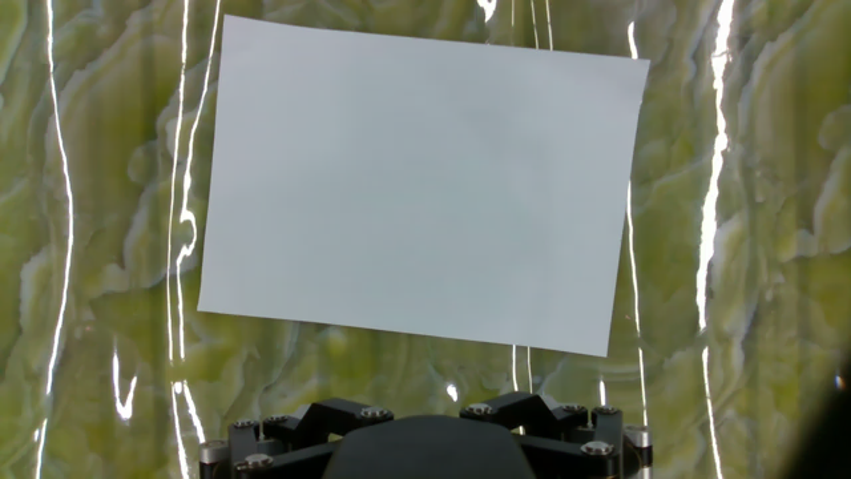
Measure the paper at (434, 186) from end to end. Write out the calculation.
Actual size ≈ 30.1 cm
Opposite edges: (213, 162), (624, 208)
Size in pixels = sqrt((624 - 213)^2 + (208 - 162)^2) = 414 px
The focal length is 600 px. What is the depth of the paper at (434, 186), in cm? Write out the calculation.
Depth = focal length * actual size / size in pixels = 600 * 30.1 / 414 = 43.6 cm
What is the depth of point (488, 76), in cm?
43.5
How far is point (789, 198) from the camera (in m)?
0.447
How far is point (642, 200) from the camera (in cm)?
44.2
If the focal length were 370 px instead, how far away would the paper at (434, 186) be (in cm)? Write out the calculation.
Depth = focal length * actual size / size in pixels = 370 * 30.1 / 414 = 26.9 cm
